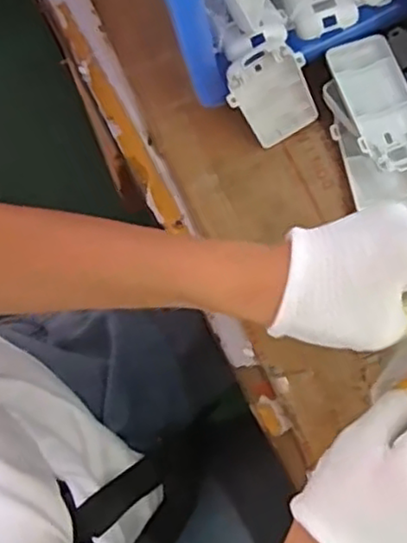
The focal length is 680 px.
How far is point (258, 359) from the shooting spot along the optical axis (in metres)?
0.47

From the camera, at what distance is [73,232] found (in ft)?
1.29

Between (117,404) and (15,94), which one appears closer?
(117,404)

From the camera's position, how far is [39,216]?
40.5 cm

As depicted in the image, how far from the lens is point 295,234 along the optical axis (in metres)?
0.37

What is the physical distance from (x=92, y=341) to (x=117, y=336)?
24mm

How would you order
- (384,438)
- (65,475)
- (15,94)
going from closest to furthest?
(384,438)
(65,475)
(15,94)

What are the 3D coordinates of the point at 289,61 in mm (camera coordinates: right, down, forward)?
(55, -133, 420)

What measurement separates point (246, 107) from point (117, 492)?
0.29m

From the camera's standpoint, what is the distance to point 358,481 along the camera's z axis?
1.126ft

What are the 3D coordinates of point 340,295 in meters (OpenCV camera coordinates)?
(0.071, 0.012, 0.343)

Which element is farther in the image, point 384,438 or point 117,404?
point 117,404

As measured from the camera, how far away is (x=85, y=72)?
498 millimetres

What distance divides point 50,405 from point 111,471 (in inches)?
2.61

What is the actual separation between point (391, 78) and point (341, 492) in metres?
0.27

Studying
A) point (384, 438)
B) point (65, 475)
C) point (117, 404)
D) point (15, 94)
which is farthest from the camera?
point (15, 94)

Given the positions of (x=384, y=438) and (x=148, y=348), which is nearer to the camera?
(x=384, y=438)

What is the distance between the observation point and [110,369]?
55.0cm

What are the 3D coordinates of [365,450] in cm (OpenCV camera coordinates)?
(8.5, 9.3, 35.0)

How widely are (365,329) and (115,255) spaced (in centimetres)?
14.1

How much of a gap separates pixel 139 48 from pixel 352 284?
0.25m

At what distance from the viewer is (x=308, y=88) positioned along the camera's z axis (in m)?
0.46

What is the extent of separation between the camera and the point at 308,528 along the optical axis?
0.36 metres
